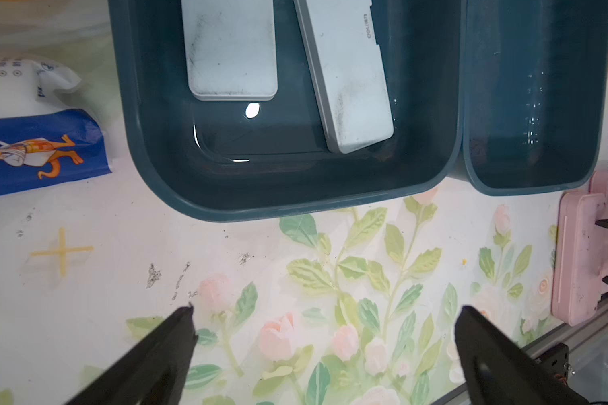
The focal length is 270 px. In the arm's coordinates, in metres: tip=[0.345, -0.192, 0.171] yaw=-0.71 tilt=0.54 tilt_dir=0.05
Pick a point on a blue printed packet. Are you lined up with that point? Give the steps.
Blue printed packet: at (26, 149)
Going straight down, the gripper lands at: (256, 213)
Offset right in the image: about -0.137 m
Offset up in the image: about 0.055 m
Image right, in the arm's axes = (cos(yaw), sin(yaw)) = (cos(-0.71), sin(-0.71)) = (0.758, -0.652)
Image up, in the arm's axes = (-sin(yaw), cos(yaw)) = (0.652, 0.758)
Move = offset right * image right + offset up * image up = -0.137 * (0.758, -0.652) + 0.055 * (0.652, 0.758) = (-0.068, 0.131) m
Target = tip + move = (0.345, -0.192) + (-0.068, 0.131) = (0.277, -0.061) m
Length of the move = sqrt((-0.068)^2 + 0.131^2) = 0.148 m
Lined up (within 0.02 m)? 0.148 >= 0.02, so no
